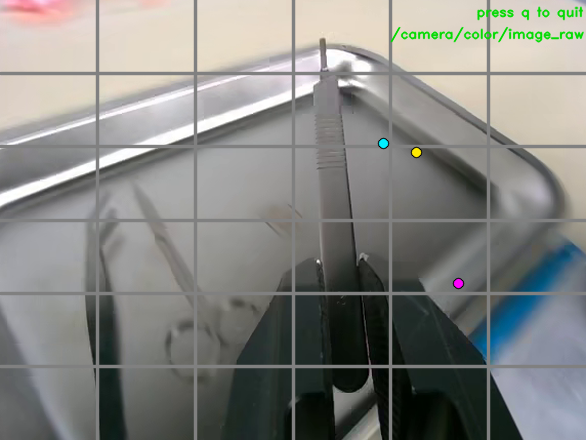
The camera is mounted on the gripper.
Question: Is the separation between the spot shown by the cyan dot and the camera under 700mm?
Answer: Yes

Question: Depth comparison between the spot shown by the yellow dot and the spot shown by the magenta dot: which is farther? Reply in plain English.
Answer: I'd go with the spot shown by the yellow dot.

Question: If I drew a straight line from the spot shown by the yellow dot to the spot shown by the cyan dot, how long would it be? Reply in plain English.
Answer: It's about 24mm.

